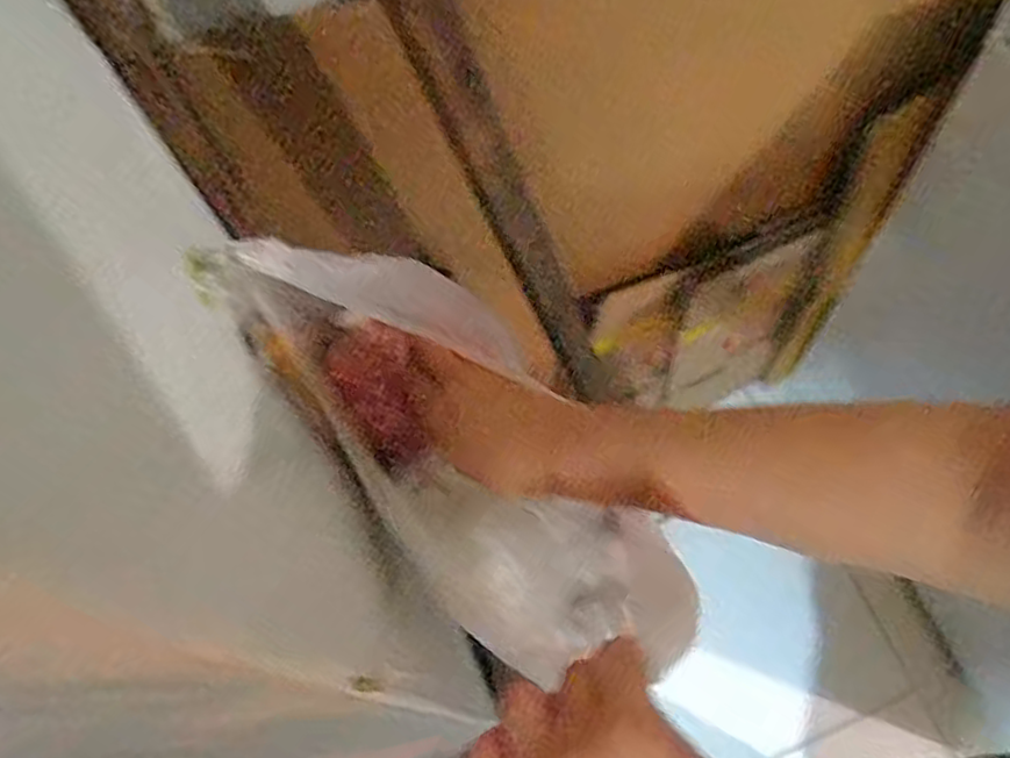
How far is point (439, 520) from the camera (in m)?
0.41
